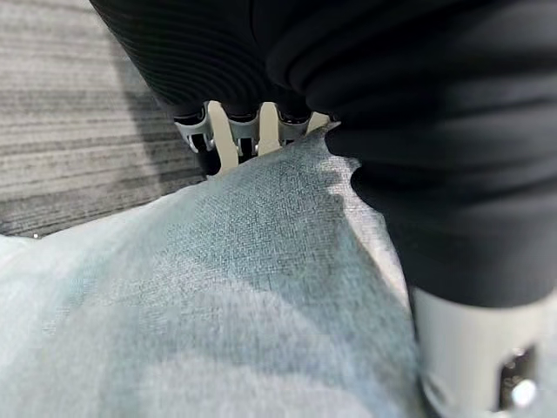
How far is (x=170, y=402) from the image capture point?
0.066 metres

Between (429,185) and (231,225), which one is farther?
(231,225)

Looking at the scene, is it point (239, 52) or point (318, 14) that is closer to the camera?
point (318, 14)

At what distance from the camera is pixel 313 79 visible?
0.201ft

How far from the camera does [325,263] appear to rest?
77 mm

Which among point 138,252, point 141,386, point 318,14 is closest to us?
point 318,14

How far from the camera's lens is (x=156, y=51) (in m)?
0.076

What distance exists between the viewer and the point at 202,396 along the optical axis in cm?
6.5

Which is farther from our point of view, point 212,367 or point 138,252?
point 138,252

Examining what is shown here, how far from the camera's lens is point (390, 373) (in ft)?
0.200

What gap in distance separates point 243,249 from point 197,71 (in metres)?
0.056

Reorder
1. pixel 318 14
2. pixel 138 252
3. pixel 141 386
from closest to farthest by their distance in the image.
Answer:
pixel 318 14 < pixel 141 386 < pixel 138 252

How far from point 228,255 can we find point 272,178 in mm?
32

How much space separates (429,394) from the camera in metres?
0.060

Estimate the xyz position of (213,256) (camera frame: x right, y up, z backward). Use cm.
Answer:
(-2.3, -1.0, -8.8)

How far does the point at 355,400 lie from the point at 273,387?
0.059 ft

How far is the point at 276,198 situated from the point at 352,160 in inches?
1.10

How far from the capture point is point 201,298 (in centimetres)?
8.2

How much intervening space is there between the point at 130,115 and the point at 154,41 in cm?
32.6

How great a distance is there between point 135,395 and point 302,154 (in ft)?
0.286

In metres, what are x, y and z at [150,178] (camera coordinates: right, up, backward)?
(-0.162, 0.056, -0.330)

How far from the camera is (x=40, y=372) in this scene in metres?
0.086

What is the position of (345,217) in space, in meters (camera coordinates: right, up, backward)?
(0.019, 0.002, -0.083)
